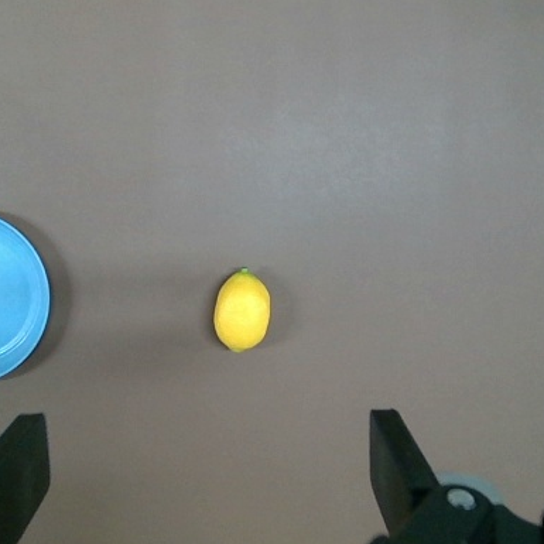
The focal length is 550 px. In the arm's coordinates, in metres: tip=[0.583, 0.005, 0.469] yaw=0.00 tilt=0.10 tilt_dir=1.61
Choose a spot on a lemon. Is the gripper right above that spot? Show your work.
Lemon: at (245, 301)
Spot straight below the gripper: (235, 264)
Gap right in the image ≈ 0.011 m
Gap up in the image ≈ -0.034 m
Image right, in the arm's axes = (cos(yaw), sin(yaw)) = (cos(0.00), sin(0.00)) = (1.000, 0.000)
Image up, in the arm's axes = (-sin(yaw), cos(yaw)) = (0.000, 1.000)
Move = gap right × image right + gap up × image up = 0.011 × (1.000, 0.000) + (-0.034) × (0.000, 1.000) = (0.011, -0.034) m
New position = tip + move = (0.583, 0.005) + (0.011, -0.034) = (0.594, -0.029) m
Distance to move = √(0.011² + (-0.034)²) = 0.036 m
Lined up (within 0.02 m)? 0.036 ≥ 0.02, so no
